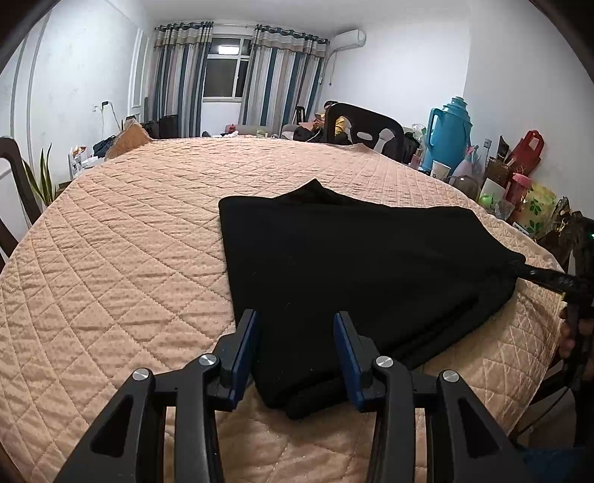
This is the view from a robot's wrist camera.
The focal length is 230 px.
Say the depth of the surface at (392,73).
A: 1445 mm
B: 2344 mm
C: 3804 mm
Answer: B
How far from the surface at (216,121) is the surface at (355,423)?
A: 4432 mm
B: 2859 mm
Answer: A
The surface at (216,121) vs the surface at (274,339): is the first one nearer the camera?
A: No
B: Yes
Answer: A
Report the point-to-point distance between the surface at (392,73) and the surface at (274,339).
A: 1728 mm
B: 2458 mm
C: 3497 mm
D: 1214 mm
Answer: C
